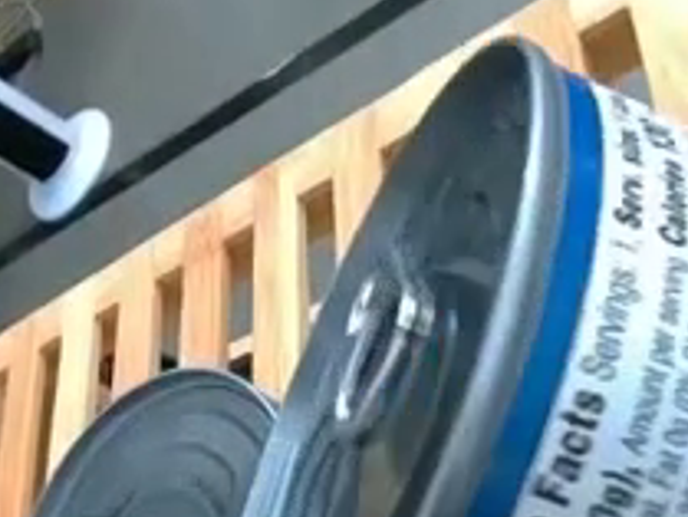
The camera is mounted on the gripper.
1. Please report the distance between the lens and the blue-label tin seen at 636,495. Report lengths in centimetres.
8.0 centimetres
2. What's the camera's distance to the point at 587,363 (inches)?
3.2 inches
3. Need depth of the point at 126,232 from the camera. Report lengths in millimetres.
2339 millimetres
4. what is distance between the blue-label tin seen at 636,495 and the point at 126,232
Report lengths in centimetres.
231.4 centimetres
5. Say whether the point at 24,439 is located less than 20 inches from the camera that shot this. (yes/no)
Yes
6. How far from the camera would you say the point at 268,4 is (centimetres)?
237.1 centimetres
